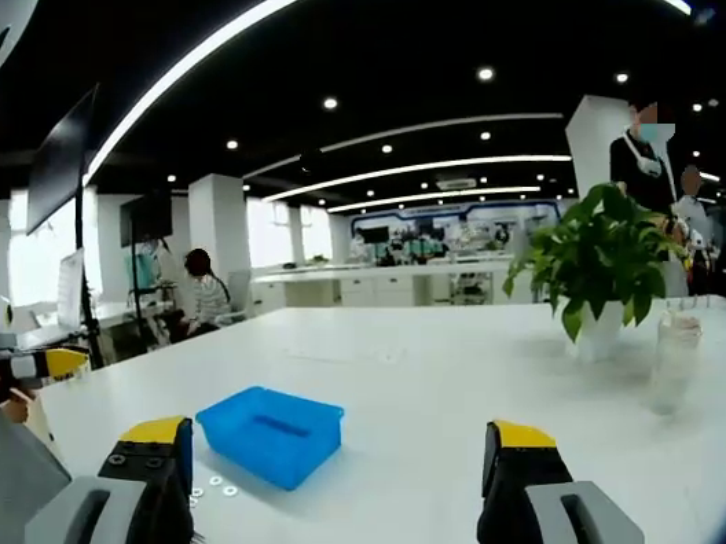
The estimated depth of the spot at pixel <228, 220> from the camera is 4.0 m.
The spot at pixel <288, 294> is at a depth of 3.4 m.
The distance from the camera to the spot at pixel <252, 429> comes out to 0.4 m.
